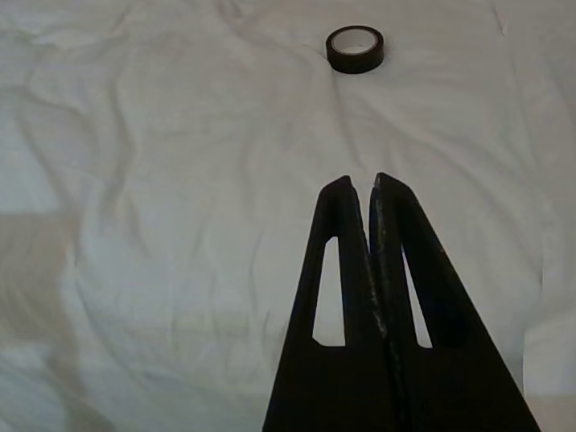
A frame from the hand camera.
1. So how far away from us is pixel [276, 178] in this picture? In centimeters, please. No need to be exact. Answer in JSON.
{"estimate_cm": 37}
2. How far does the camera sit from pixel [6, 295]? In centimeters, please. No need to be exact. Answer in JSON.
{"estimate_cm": 36}
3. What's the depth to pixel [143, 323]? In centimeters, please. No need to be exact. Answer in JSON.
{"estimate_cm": 34}
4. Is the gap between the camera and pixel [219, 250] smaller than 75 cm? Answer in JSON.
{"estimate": true}
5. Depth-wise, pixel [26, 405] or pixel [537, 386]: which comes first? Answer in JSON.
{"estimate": "pixel [537, 386]"}
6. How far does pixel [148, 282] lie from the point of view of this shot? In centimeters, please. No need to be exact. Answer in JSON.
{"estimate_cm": 34}
